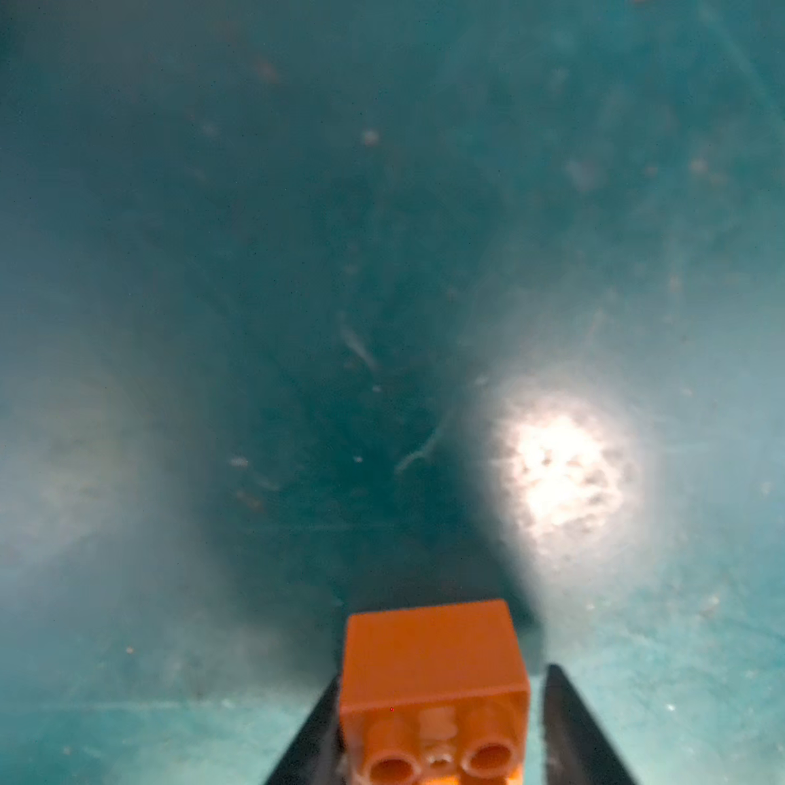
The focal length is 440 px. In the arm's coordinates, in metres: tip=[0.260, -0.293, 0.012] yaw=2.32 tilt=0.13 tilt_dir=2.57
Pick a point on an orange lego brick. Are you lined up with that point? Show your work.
Orange lego brick: at (437, 688)
Where the gripper would land: (452, 654)
Offset right in the picture ≈ -0.005 m
Offset up in the picture ≈ 0.015 m, after correcting for the viewing angle (in raw pixels, the point is below the landing spot)
Picture right, in the arm's axes = (cos(yaw), sin(yaw)) = (cos(2.32), sin(2.32)) = (-0.681, 0.732)
Picture up, in the arm's axes = (-sin(yaw), cos(yaw)) = (-0.732, -0.681)
Move = offset right × picture right + offset up × picture up = -0.005 × (-0.681, 0.732) + 0.015 × (-0.732, -0.681) = (-0.008, -0.014) m
Goal = tip + move = (0.260, -0.293) + (-0.008, -0.014) = (0.252, -0.307) m
Distance to move = √((-0.008)² + (-0.014)²) = 0.016 m
Lined up (within 0.02 m)? 0.016 < 0.02, so yes
